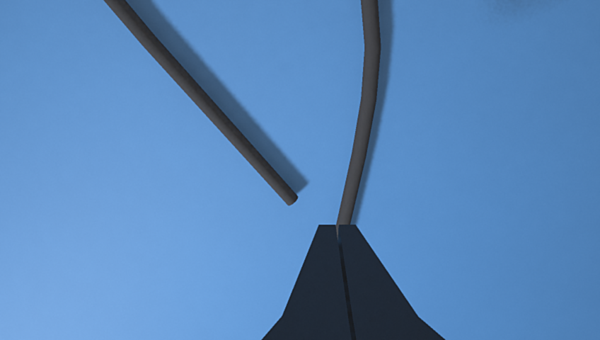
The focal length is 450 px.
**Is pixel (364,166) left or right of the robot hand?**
right

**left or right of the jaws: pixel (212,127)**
left

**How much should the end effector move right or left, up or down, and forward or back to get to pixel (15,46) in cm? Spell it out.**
left: eleven centimetres, up: four centimetres, forward: five centimetres

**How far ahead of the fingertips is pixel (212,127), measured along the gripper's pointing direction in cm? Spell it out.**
five centimetres

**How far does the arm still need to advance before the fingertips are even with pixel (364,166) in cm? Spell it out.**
five centimetres

